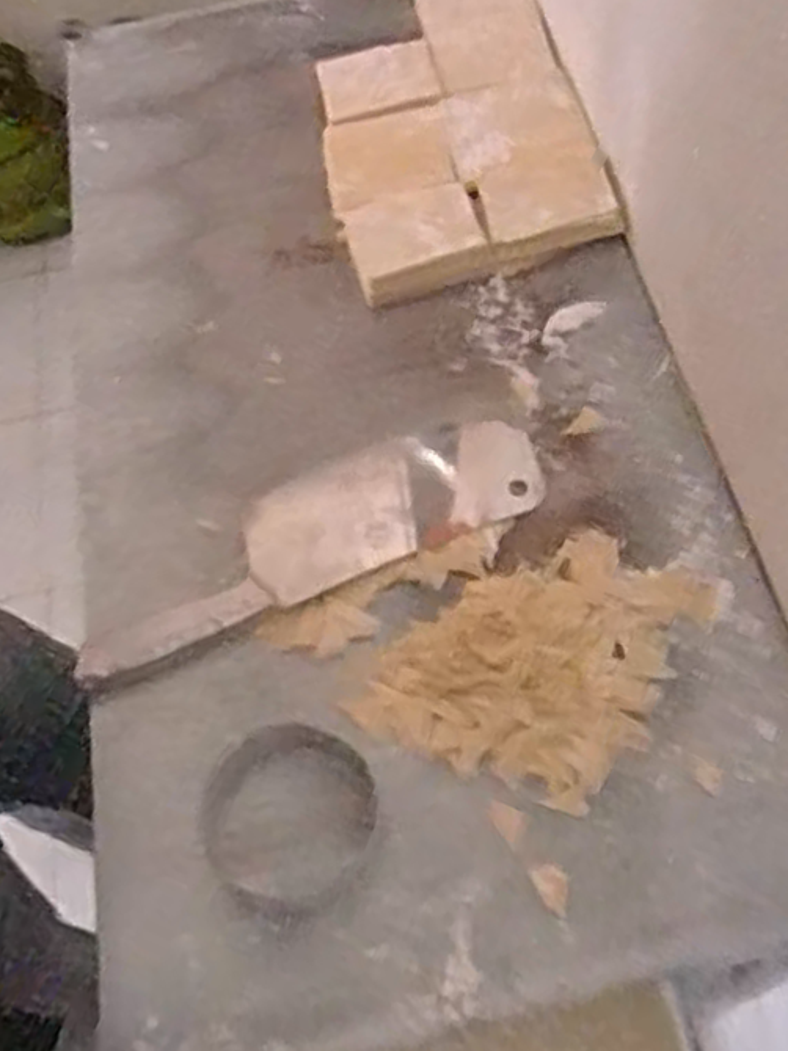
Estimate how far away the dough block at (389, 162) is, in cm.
79.2
